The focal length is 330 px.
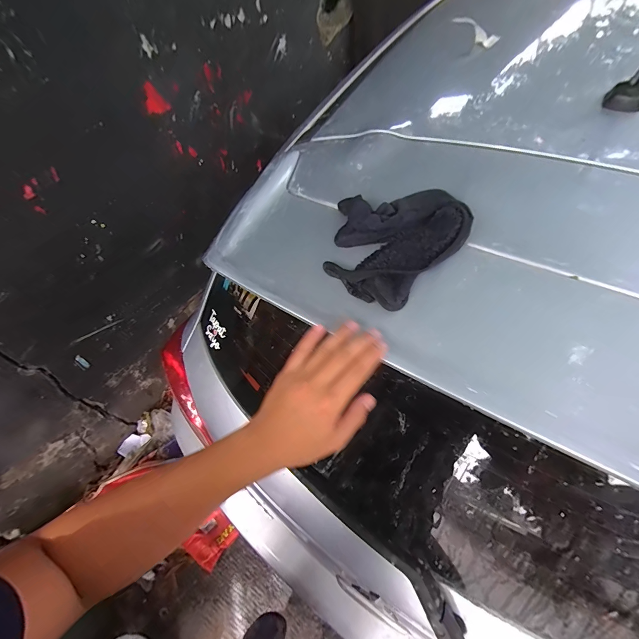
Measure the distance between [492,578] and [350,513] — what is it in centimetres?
21.2

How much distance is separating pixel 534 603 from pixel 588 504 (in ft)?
0.58

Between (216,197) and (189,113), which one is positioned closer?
(189,113)

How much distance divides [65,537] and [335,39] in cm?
208.0

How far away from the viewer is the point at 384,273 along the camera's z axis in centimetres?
38.7

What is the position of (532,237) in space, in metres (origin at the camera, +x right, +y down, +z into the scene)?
(0.257, -0.099, 0.396)

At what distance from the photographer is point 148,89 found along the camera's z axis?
0.96 m

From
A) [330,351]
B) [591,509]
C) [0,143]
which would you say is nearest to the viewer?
[330,351]

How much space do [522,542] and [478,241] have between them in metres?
0.40

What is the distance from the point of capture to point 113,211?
3.458ft

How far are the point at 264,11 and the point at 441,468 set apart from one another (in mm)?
1575

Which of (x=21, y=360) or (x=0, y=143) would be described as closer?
(x=0, y=143)

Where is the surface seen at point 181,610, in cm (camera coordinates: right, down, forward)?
(-55.5, 117.1, 132.3)

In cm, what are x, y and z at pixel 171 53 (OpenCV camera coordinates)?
(-43.7, -78.7, 97.2)

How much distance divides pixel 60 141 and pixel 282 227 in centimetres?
68.9

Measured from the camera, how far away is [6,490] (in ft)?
3.84

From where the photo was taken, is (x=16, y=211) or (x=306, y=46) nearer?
(x=16, y=211)

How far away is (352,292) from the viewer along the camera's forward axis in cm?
41.0

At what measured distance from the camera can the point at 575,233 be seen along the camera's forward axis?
0.39 metres

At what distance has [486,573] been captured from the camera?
1.537 feet

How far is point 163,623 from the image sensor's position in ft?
4.27

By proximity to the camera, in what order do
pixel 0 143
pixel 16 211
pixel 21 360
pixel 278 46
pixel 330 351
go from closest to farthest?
pixel 330 351, pixel 0 143, pixel 16 211, pixel 21 360, pixel 278 46

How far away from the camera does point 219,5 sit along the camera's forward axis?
1042 millimetres
